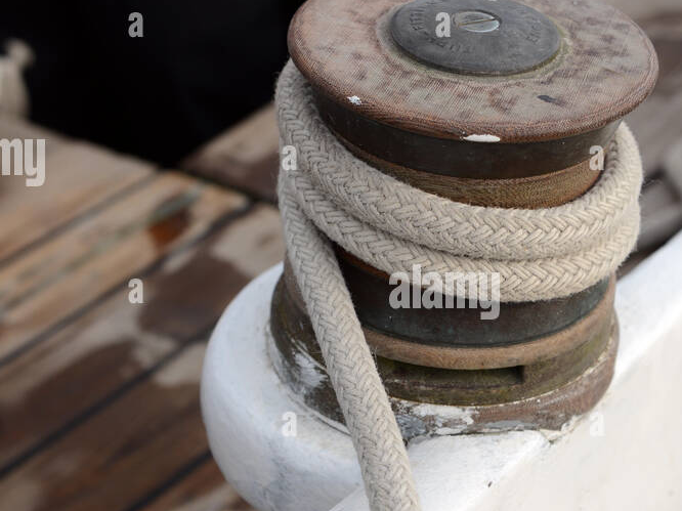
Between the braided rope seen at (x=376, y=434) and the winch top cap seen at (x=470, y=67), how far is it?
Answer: 0.135 m
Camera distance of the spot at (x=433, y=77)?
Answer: 0.689 m
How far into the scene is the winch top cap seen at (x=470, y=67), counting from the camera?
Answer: 0.695 m
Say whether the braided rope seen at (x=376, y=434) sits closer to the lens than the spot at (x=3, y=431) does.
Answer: Yes
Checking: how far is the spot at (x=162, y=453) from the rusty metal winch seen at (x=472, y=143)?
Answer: 0.400 m
